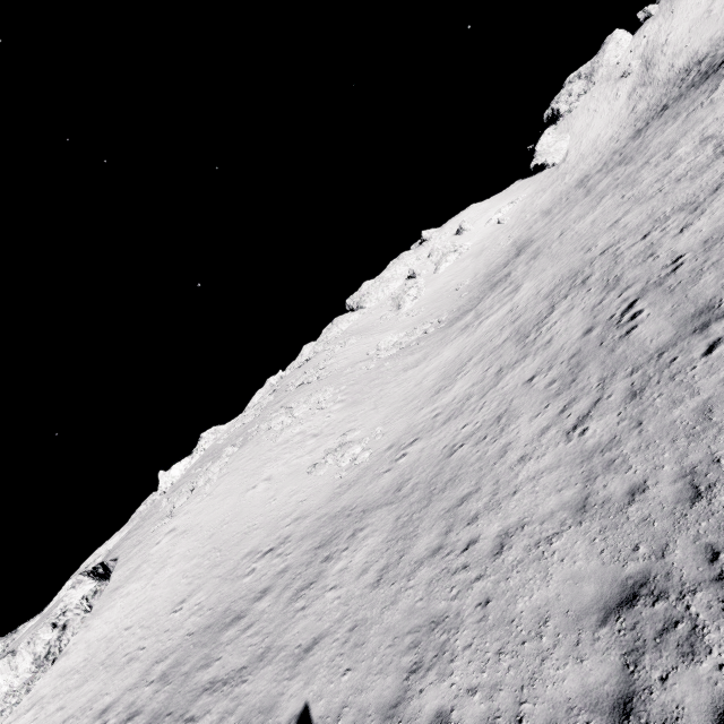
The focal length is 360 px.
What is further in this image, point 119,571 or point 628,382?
point 119,571

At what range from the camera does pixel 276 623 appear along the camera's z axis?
12.4m

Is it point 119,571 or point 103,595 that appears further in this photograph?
point 119,571

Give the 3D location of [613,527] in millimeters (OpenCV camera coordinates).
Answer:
(5082, 3346, 7309)

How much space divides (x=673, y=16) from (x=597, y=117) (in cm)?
1860

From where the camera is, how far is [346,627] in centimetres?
1007

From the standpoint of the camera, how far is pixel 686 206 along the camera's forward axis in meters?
19.9

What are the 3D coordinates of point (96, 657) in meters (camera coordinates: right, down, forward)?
(-13.66, 15.23, 18.64)

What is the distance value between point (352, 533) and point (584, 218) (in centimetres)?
3715

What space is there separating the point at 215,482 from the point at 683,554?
31175mm

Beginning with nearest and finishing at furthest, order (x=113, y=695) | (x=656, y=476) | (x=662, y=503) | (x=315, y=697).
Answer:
(x=662, y=503) < (x=656, y=476) < (x=315, y=697) < (x=113, y=695)

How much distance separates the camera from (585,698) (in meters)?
5.22

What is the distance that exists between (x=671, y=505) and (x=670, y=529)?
1.94 feet

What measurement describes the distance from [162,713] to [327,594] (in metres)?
6.59

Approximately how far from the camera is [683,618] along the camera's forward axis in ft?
17.2

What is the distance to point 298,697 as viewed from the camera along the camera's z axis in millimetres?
8898

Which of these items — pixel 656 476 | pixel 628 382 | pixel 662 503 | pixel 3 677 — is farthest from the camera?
pixel 3 677

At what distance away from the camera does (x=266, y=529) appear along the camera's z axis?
19.9 m

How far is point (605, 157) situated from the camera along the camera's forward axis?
58.7 m

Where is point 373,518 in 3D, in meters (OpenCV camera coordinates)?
(0.48, 6.31, 14.59)

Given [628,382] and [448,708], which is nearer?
[448,708]

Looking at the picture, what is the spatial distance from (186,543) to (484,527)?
872 inches

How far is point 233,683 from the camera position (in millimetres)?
10938
